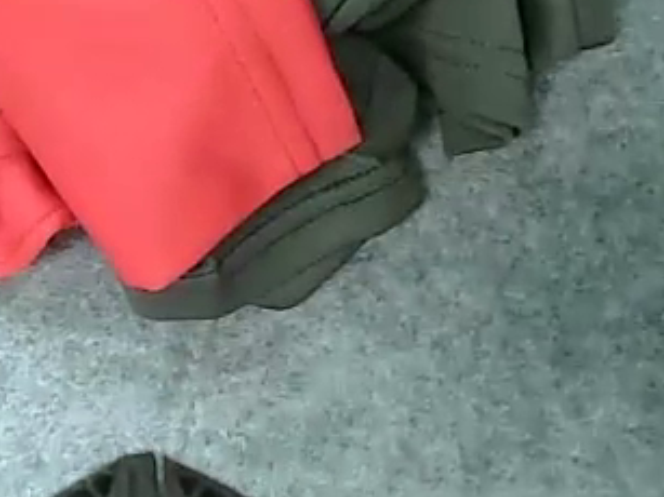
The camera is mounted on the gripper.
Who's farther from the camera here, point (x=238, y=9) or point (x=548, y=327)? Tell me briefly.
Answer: From the camera's viewpoint, the farther of point (x=238, y=9) and point (x=548, y=327) is point (x=548, y=327).
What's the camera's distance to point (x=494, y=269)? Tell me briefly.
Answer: In camera coordinates, point (x=494, y=269) has a depth of 9.8 inches.
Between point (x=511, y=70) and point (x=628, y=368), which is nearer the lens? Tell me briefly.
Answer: Of the two, point (x=628, y=368) and point (x=511, y=70), the one nearest the camera is point (x=511, y=70).
